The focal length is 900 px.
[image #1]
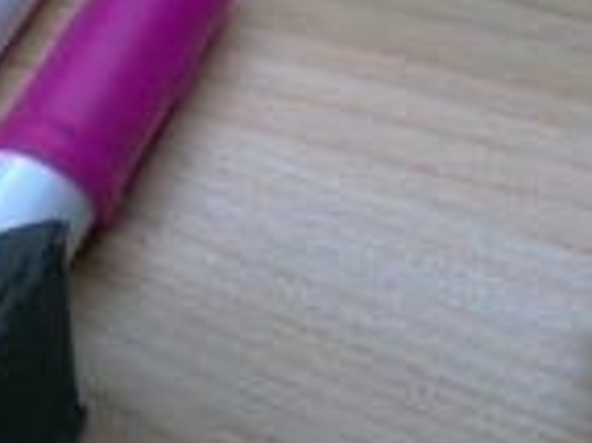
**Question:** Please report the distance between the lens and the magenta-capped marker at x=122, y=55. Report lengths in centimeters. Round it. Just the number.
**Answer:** 11

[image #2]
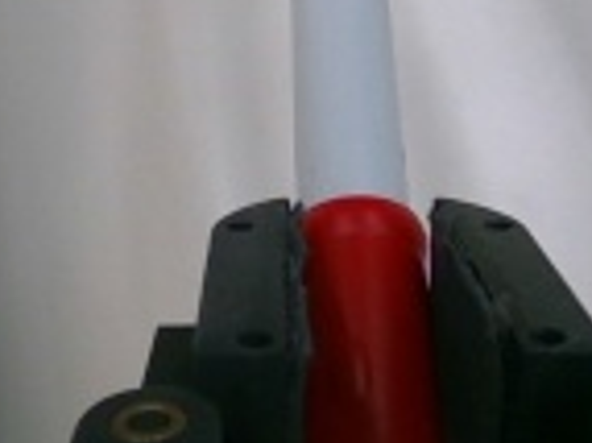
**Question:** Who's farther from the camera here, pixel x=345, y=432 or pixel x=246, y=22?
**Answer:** pixel x=246, y=22

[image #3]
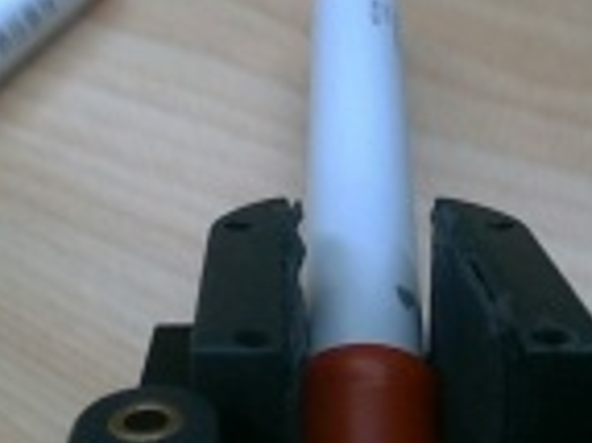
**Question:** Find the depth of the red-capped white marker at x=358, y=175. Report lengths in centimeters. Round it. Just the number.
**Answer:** 13

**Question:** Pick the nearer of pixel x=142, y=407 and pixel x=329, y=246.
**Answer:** pixel x=142, y=407

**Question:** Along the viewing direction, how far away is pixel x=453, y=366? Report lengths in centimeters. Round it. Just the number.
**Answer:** 9

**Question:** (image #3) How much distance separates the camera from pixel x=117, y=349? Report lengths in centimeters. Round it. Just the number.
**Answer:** 15

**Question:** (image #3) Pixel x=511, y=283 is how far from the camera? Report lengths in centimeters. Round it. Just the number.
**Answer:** 8

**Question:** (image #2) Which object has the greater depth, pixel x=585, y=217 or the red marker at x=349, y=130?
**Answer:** pixel x=585, y=217

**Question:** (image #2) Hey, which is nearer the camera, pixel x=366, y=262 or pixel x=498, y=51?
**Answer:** pixel x=366, y=262

